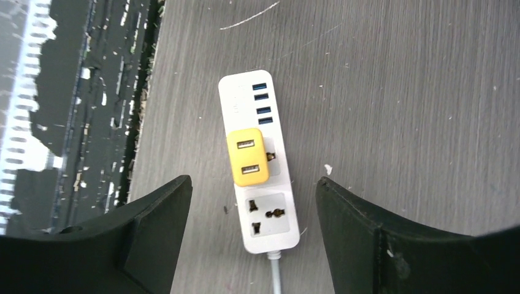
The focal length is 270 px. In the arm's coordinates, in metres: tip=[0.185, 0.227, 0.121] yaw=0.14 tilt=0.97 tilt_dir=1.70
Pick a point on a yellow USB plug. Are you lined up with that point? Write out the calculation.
Yellow USB plug: pixel (246, 149)
Where the gripper would land if it went straight down: (251, 181)
Gap right in the picture ~ -0.003 m
Gap up in the picture ~ 0.022 m
Picture right, in the arm's axes = (cos(yaw), sin(yaw)) = (cos(0.14), sin(0.14)) = (0.990, 0.140)
Picture up, in the arm's axes = (-sin(yaw), cos(yaw)) = (-0.140, 0.990)
Move = gap right * picture right + gap up * picture up = -0.003 * (0.990, 0.140) + 0.022 * (-0.140, 0.990) = (-0.006, 0.021) m
New position = tip + move = (0.185, 0.227) + (-0.006, 0.021) = (0.179, 0.248) m
Distance to move = sqrt((-0.006)**2 + 0.021**2) = 0.022 m
Lined up (within 0.02 m)? 0.022 >= 0.02, so no
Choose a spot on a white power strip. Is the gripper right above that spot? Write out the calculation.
White power strip: pixel (246, 89)
Where the gripper would land if it went straight down: (251, 181)
Gap right in the picture ~ -0.004 m
Gap up in the picture ~ 0.080 m
Picture right, in the arm's axes = (cos(yaw), sin(yaw)) = (cos(0.14), sin(0.14)) = (0.990, 0.140)
Picture up, in the arm's axes = (-sin(yaw), cos(yaw)) = (-0.140, 0.990)
Move = gap right * picture right + gap up * picture up = -0.004 * (0.990, 0.140) + 0.080 * (-0.140, 0.990) = (-0.015, 0.079) m
New position = tip + move = (0.185, 0.227) + (-0.015, 0.079) = (0.170, 0.306) m
Distance to move = sqrt((-0.015)**2 + 0.079**2) = 0.080 m
Lined up (within 0.02 m)? 0.080 >= 0.02, so no
